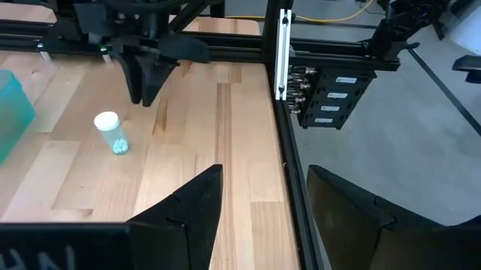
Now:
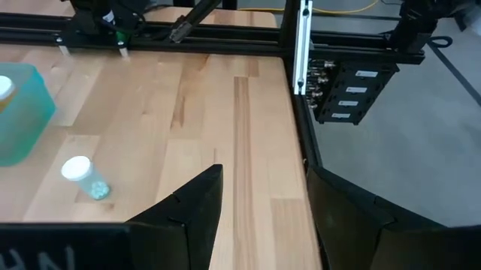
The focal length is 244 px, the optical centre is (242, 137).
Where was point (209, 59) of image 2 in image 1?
[192, 66]
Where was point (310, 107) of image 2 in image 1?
[294, 113]
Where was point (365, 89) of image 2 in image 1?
[346, 95]
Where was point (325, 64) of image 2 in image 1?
[307, 71]
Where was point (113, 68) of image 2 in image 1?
[96, 74]
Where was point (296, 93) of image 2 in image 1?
[277, 98]
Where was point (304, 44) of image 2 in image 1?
[284, 51]
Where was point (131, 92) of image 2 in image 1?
[114, 98]
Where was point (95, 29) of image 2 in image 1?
[77, 35]
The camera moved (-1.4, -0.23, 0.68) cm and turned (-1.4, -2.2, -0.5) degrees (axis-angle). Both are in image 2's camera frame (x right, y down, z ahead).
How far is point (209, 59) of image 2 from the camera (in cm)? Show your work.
Match in image 1: (192, 66)
Lens distortion: small
Without the rotation = (192, 66) rotated by (1.4, 2.2, 0.5) degrees = (202, 60)
Disparity in x = 202 - 209 = -7 px, too small to triangulate
Depth by eye: about 47.3 cm
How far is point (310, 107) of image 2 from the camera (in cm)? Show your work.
Match in image 1: (294, 113)
Lens distortion: small
Without the rotation = (294, 113) rotated by (1.4, 2.2, 0.5) degrees = (304, 107)
Disparity in x = 304 - 310 = -6 px, too small to triangulate
Depth by eye: about 61.5 cm
